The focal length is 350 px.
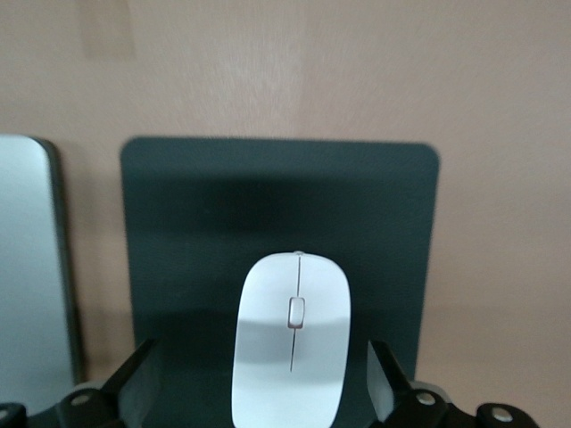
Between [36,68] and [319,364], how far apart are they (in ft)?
0.65

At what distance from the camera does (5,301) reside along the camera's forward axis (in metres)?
0.17

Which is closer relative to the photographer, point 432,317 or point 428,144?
point 428,144

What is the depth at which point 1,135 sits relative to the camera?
156mm

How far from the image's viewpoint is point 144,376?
0.431 ft

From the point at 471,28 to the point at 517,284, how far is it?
0.14m

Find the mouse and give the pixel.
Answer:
(292, 337)

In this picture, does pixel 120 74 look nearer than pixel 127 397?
No

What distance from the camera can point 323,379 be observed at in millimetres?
185

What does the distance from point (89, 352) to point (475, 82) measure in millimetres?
250

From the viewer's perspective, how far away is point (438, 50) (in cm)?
17.1

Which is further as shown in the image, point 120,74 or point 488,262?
point 488,262

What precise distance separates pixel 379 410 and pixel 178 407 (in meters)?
0.13

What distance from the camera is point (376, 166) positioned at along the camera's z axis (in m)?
0.18

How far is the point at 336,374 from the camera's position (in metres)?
0.18

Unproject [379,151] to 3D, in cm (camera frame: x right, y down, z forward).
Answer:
(4.7, -3.5, 17.9)

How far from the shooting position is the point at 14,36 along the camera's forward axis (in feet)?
0.51

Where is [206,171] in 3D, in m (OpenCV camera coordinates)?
(-0.041, -0.023, 0.173)
